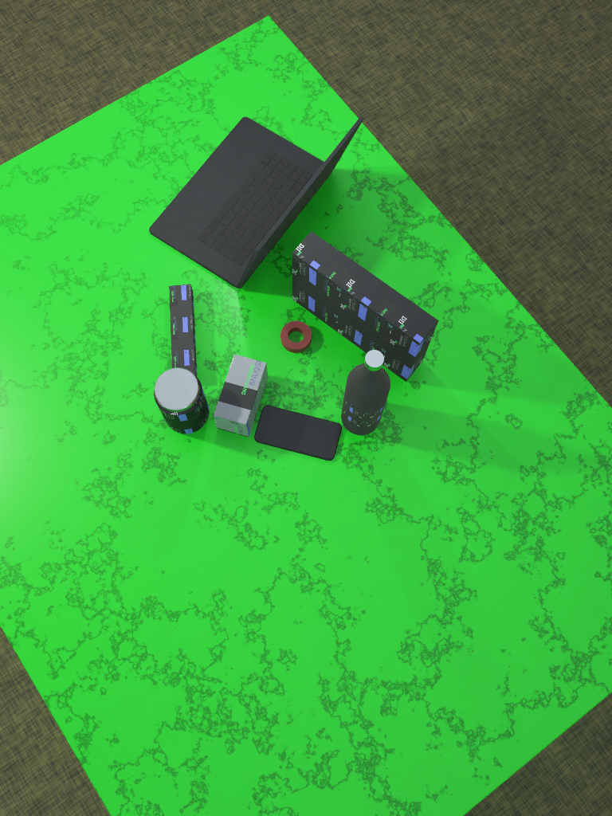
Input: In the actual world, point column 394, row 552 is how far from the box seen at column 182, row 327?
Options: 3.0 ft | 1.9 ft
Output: 1.9 ft
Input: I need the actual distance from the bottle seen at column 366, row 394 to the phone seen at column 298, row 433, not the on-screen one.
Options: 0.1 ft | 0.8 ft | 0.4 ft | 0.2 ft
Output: 0.8 ft
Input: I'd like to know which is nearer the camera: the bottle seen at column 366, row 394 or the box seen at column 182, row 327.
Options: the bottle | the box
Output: the bottle
